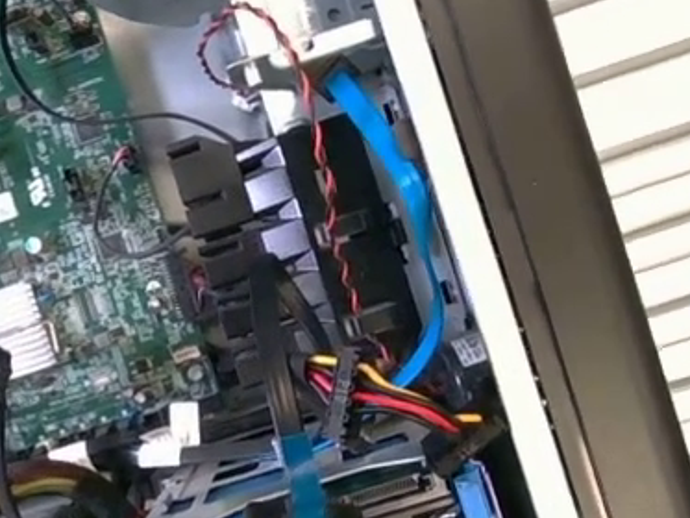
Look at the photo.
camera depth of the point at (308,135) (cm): 27.9
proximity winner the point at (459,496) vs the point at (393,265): point at (459,496)
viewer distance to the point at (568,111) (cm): 21.8
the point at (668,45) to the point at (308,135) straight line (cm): 22.7
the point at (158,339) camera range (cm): 35.5
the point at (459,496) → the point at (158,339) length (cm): 18.9
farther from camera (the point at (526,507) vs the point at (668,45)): point at (668,45)
